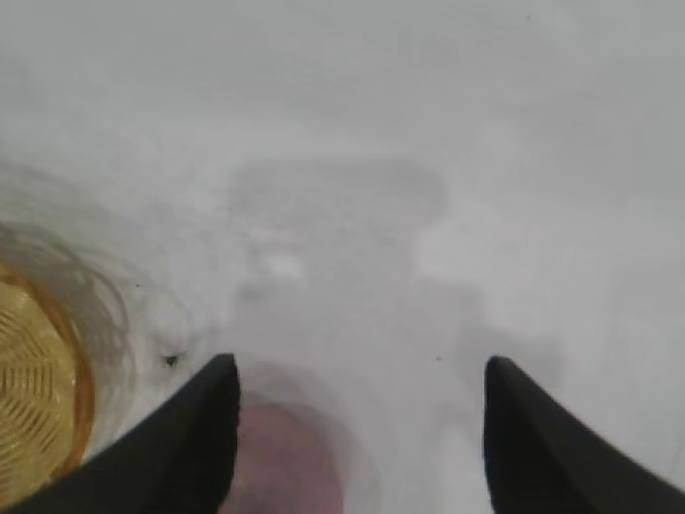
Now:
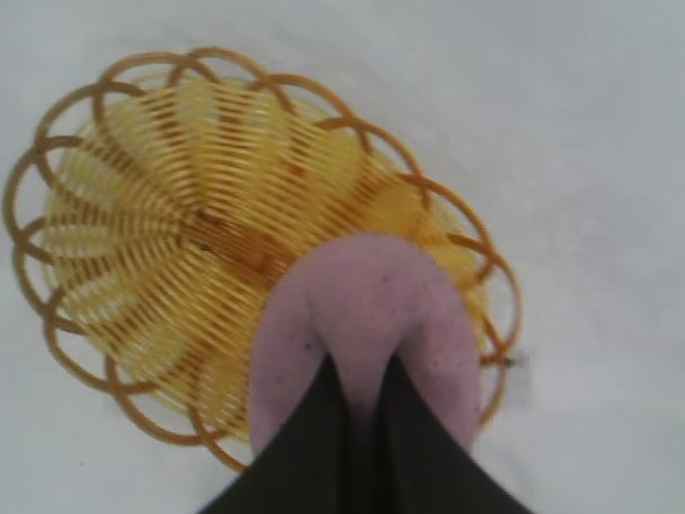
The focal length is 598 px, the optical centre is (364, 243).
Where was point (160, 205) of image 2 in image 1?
out of view
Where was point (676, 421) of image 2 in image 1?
[371, 357]
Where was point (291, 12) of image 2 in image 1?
out of view
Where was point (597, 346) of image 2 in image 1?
[267, 316]
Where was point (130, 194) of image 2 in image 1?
out of view
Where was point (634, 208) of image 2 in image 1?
[256, 170]
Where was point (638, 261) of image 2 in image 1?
[279, 219]
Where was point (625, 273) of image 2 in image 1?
[270, 236]
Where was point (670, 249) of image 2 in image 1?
[307, 196]
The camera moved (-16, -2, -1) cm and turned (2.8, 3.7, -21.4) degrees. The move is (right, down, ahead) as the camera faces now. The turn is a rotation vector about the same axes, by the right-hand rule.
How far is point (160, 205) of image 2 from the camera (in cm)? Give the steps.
Match in image 1: out of view, so can't triangulate
Estimated depth: about 22.9 cm
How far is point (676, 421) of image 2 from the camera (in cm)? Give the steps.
Match in image 1: (371, 357)
Lens distortion: small
Corrected for the turn = (371, 357) rotated by (-2.8, -3.7, 21.4) degrees = (285, 375)
Shift in x = 285 - 676 = -391 px
Pixels from centre = 285 - 364 = -79 px
Depth = (focal length * move right - pixels from centre * move ahead) / shift = (598 * (-16) - (-79) * (-1)) / (-391) = (-9568 - 79) / (-391) = -9647 / (-391) = 24.7 cm
